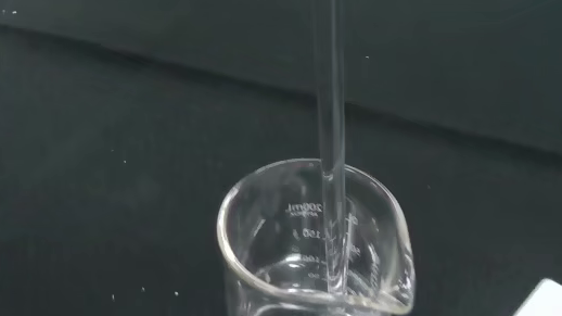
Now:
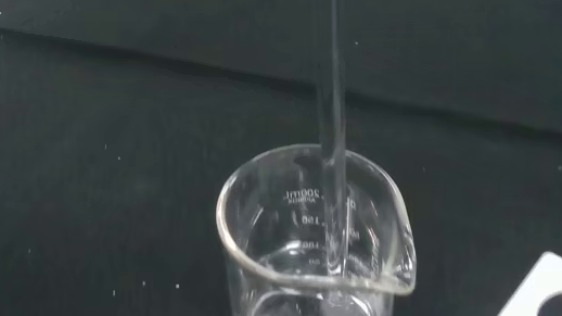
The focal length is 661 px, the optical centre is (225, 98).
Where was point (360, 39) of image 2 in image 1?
[371, 53]
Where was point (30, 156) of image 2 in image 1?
[37, 156]
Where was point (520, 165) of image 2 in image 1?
[526, 188]
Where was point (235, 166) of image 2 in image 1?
[239, 177]
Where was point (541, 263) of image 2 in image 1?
[540, 290]
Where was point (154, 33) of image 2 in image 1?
[166, 38]
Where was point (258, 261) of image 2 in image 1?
[257, 273]
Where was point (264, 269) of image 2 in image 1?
[262, 282]
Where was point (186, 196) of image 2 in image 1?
[189, 202]
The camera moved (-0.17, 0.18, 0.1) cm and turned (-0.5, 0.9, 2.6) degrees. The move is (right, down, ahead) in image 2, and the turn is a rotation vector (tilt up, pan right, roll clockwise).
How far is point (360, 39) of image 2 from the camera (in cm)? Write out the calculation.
Match in image 1: (371, 53)
Lens distortion: small
Without the rotation = (371, 53) rotated by (0.5, -0.9, -2.6) degrees = (358, 41)
Disparity in x = 358 − 360 = -2 px, too small to triangulate
Estimated depth ≈ 47.8 cm
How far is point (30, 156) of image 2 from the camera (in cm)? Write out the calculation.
Match in image 1: (37, 156)
Lens distortion: small
Without the rotation = (37, 156) rotated by (0.5, -0.9, -2.6) degrees = (29, 159)
Disparity in y = 159 − 156 = 3 px, too small to triangulate
Estimated depth ≈ 40.7 cm
